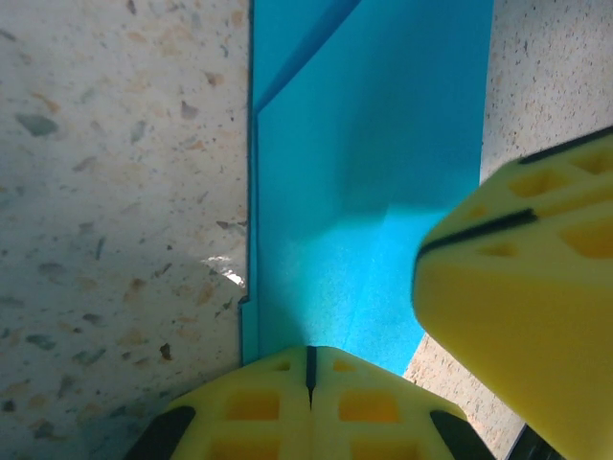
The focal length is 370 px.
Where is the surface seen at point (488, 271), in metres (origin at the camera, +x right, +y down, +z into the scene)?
(0.028, 0.006, 0.057)

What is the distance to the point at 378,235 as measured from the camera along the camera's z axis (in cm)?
10.6

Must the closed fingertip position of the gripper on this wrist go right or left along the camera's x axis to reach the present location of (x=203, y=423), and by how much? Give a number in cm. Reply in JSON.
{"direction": "left", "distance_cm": 1.7}

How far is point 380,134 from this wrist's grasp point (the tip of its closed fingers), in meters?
0.062

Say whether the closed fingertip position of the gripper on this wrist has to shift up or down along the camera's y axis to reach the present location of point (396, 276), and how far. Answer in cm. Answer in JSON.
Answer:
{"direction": "up", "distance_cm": 2.0}

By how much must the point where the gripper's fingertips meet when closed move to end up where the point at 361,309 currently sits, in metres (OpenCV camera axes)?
(0.014, -0.012, 0.013)

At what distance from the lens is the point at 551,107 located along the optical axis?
19.0 cm

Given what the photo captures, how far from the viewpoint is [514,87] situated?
0.153 m

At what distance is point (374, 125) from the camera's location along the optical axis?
0.310ft

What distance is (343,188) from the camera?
0.091 meters

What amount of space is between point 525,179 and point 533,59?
0.381 ft

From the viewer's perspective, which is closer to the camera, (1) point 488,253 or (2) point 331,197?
(1) point 488,253

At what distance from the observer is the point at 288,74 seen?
0.240 ft

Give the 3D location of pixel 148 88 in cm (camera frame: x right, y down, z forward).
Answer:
(-2.4, -2.2, 5.7)

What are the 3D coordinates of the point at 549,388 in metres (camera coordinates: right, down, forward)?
(0.036, 0.023, 0.054)

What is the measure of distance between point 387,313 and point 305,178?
5.8cm

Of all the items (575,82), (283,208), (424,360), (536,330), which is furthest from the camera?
(575,82)

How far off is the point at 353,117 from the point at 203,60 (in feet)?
0.128

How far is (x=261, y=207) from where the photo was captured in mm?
75

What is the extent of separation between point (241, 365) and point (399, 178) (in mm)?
66

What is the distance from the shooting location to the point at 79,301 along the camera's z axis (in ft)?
0.185

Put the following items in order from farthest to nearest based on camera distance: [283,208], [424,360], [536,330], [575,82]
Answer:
[575,82]
[424,360]
[283,208]
[536,330]

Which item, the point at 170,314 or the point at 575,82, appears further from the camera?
the point at 575,82

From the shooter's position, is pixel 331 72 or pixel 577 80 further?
pixel 577 80

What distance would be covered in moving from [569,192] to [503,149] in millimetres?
102

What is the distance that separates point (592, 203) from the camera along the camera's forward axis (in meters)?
0.064
